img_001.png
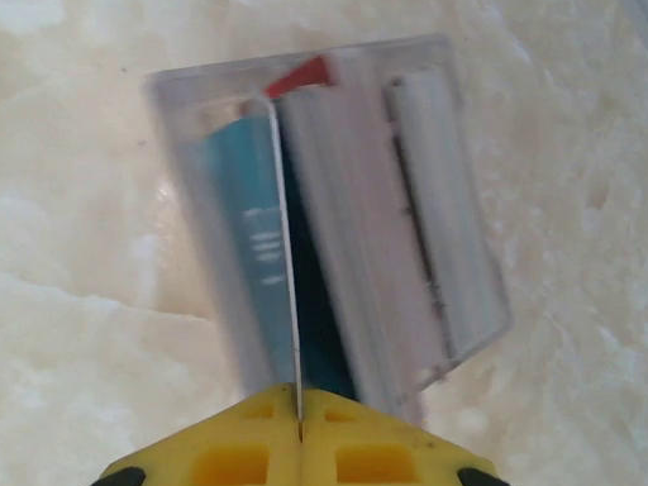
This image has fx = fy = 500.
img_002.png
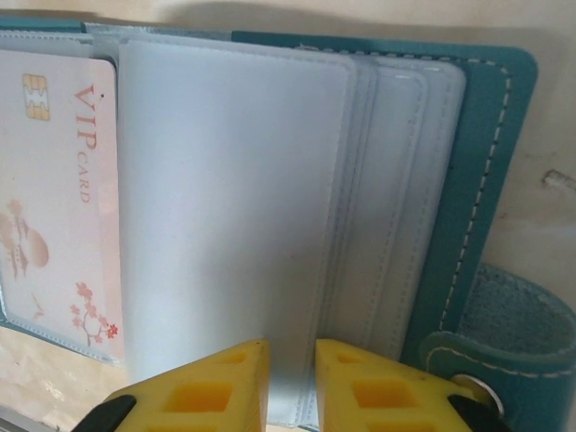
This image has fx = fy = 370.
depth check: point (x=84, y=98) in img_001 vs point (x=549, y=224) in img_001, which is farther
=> point (x=549, y=224) in img_001
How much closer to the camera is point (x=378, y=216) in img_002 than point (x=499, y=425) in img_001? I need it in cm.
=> 16.4 cm
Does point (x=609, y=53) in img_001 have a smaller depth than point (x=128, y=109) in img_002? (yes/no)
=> no
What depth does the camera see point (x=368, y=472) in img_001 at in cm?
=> 7.4 cm
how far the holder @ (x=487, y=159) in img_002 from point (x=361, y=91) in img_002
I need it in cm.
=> 2.7 cm
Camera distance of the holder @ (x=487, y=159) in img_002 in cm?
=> 6.8 cm
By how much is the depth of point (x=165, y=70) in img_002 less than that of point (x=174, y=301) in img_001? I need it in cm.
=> 9.9 cm
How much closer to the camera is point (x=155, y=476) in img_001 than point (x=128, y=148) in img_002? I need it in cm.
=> 2.1 cm
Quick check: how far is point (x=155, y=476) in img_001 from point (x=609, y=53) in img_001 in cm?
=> 29.0 cm
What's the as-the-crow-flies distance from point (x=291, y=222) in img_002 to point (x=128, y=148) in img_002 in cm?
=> 4.1 cm
